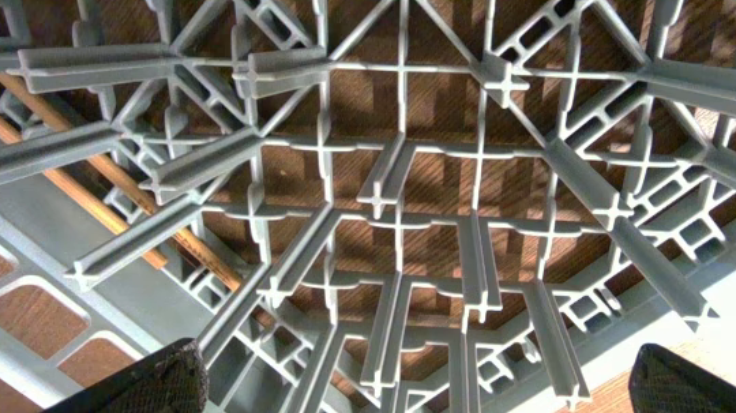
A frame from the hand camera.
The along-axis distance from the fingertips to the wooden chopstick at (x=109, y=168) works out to 5.4in.
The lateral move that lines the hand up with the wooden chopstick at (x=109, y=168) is 6.1in to the left.
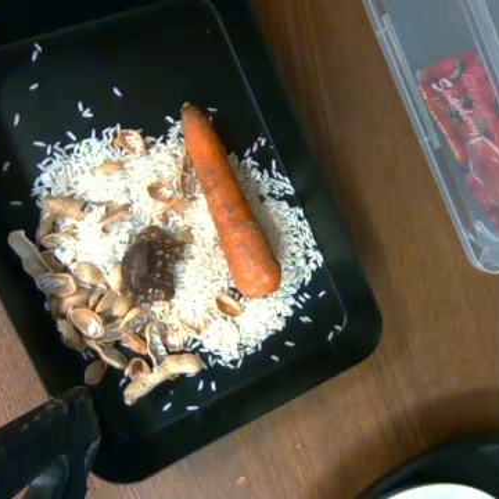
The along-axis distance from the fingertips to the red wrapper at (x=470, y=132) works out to 10.5in.
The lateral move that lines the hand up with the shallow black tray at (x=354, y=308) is 1.0in to the right.
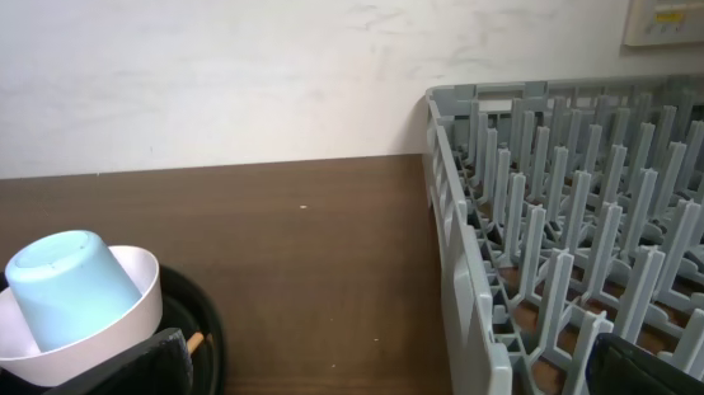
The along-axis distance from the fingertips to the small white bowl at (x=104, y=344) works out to 5.8in.
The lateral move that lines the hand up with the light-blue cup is 9.0in to the left.
